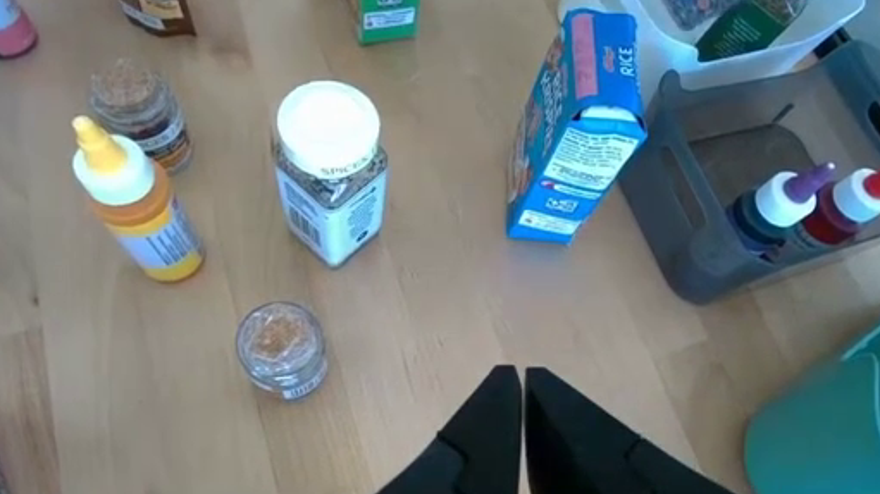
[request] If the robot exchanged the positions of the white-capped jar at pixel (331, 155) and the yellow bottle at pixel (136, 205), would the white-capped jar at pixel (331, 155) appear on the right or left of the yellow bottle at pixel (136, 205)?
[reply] left
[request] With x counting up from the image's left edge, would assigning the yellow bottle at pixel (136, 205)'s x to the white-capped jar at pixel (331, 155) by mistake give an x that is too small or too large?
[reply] too small
